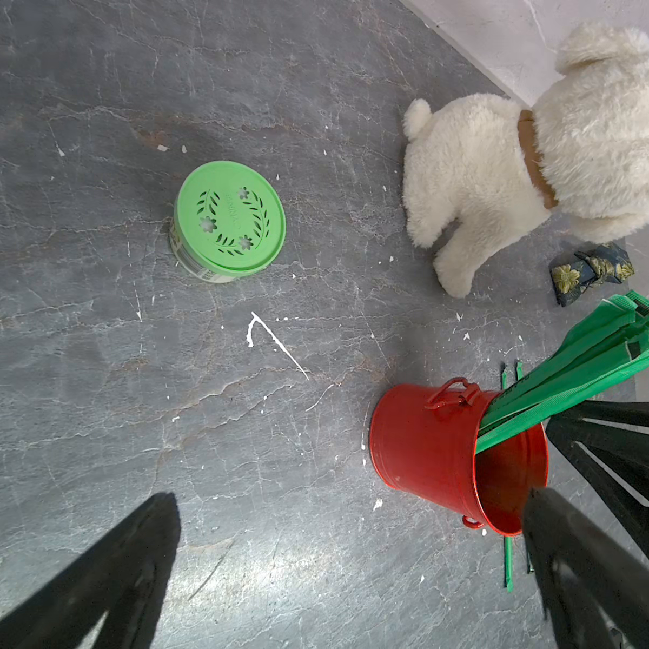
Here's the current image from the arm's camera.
| fingers to the green-lidded jar forward along the tool axis | 16.4cm |
| TCP lateral offset to the white plush dog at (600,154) | 18.6cm to the right |
| forward gap from the fingertips along the gripper's axis to the white plush dog | 23.0cm |
